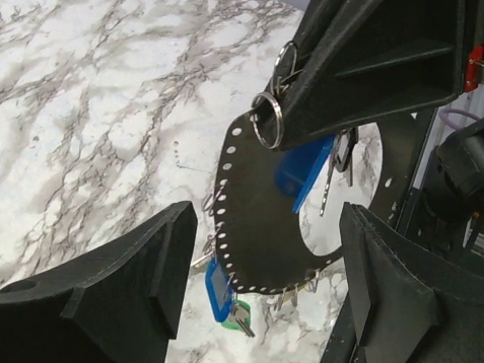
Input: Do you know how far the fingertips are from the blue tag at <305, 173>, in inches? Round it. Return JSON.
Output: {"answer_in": 2}
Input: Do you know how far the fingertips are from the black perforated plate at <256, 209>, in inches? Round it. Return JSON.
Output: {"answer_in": 2}
